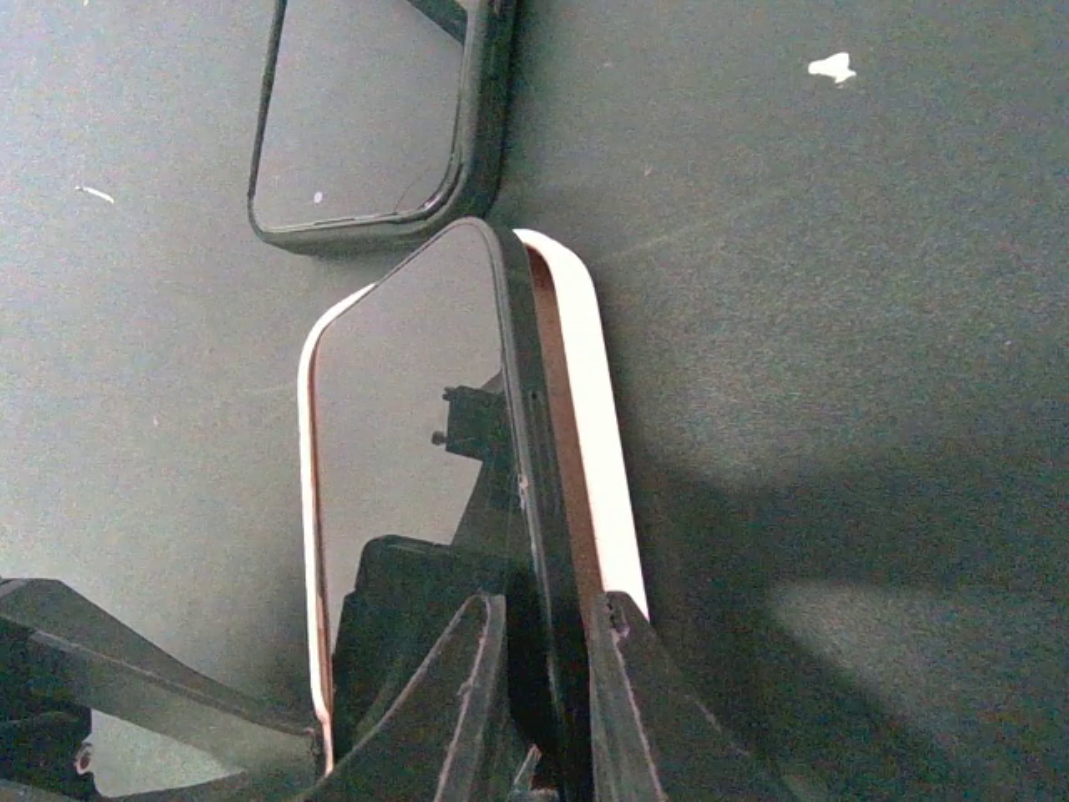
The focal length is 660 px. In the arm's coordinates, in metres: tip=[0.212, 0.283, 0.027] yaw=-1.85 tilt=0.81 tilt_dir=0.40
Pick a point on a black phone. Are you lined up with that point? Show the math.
Black phone: pixel (385, 92)
Spot straight below the gripper: (546, 630)
Offset right in the picture ≈ -0.048 m
Offset up in the picture ≈ 0.109 m
Picture right, in the arm's axes = (cos(yaw), sin(yaw)) = (cos(-1.85), sin(-1.85)) = (-0.276, -0.961)
Picture up, in the arm's axes = (-sin(yaw), cos(yaw)) = (0.961, -0.276)
Move = offset right · picture right + offset up · picture up = -0.048 · (-0.276, -0.961) + 0.109 · (0.961, -0.276) = (0.118, 0.016) m
New position = tip + move = (0.212, 0.283) + (0.118, 0.016) = (0.330, 0.299) m
Length of the move = √(0.118² + 0.016²) = 0.119 m
Lined up (within 0.02 m)? 0.119 ≥ 0.02, so no
